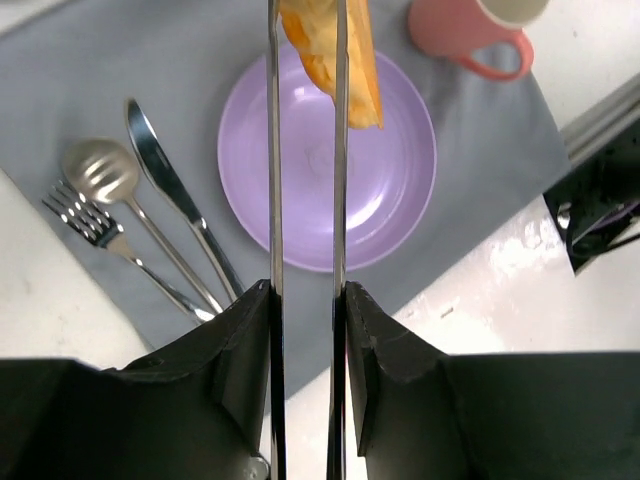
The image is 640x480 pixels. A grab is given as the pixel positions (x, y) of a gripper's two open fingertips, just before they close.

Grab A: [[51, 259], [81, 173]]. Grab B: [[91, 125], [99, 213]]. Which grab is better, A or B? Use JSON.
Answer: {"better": "B", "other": "finger_hits_object"}

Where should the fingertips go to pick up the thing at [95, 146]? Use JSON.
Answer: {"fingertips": [[87, 212], [106, 124]]}

